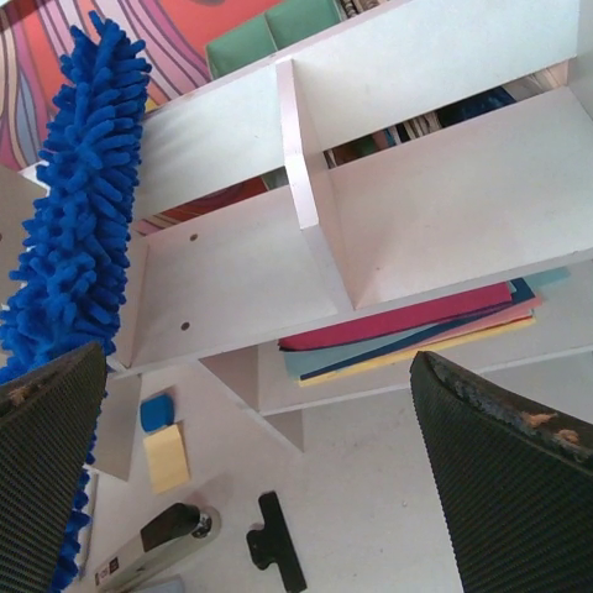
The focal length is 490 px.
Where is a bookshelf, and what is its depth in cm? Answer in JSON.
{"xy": [540, 184], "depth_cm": 32.1}
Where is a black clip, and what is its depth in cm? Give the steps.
Position in the image: (271, 546)
Endpoints: (251, 553), (291, 540)
Span in the image = sqrt((291 - 251)^2 + (553 - 540)^2) = 42 px
Actual span: about 4.4 cm
Distance = focal length * actual span / span in the image = 490 * 4.4 / 42 = 51.3 cm
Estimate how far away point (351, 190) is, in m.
0.389
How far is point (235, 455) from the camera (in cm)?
59.0
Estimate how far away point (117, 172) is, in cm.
31.5
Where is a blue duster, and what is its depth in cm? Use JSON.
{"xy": [64, 305], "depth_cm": 26.8}
